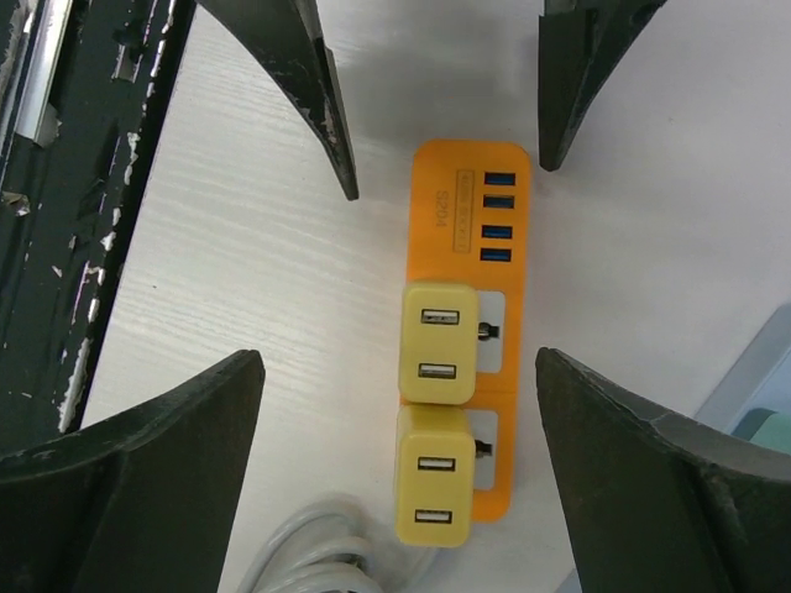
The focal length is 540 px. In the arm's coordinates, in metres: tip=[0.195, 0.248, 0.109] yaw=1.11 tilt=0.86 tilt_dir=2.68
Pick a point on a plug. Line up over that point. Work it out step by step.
Plug: pixel (435, 437)
Going straight down, the gripper lands at: (397, 347)
Offset right in the picture ≈ 0.012 m
Offset up in the picture ≈ -0.030 m
Picture right, in the arm's axes = (cos(yaw), sin(yaw)) = (cos(1.11), sin(1.11)) = (0.445, 0.896)
Picture up, in the arm's axes = (-sin(yaw), cos(yaw)) = (-0.896, 0.445)
Move = offset right * picture right + offset up * picture up = 0.012 * (0.445, 0.896) + (-0.030) * (-0.896, 0.445) = (0.032, -0.003) m
Target = tip + move = (0.195, 0.248) + (0.032, -0.003) = (0.227, 0.245) m
Length of the move = sqrt(0.032^2 + (-0.003)^2) = 0.032 m
Lined up to begin with (within 0.02 m)? 0.032 >= 0.02, so no
